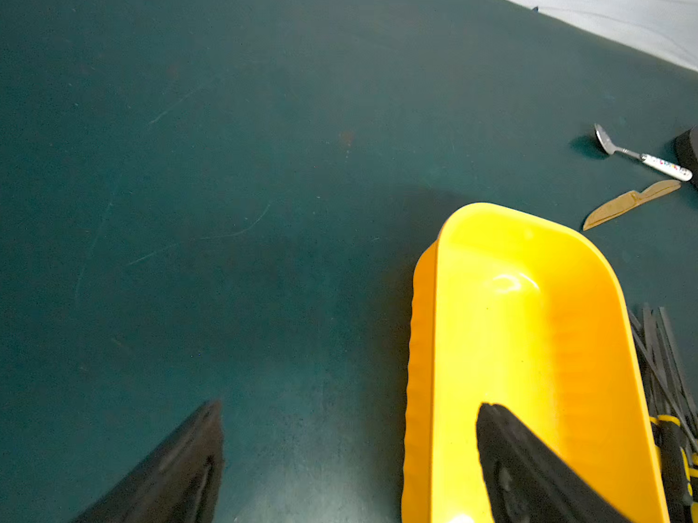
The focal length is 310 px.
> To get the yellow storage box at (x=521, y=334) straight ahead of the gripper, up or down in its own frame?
down
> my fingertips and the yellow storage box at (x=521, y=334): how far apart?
23.9 centimeters
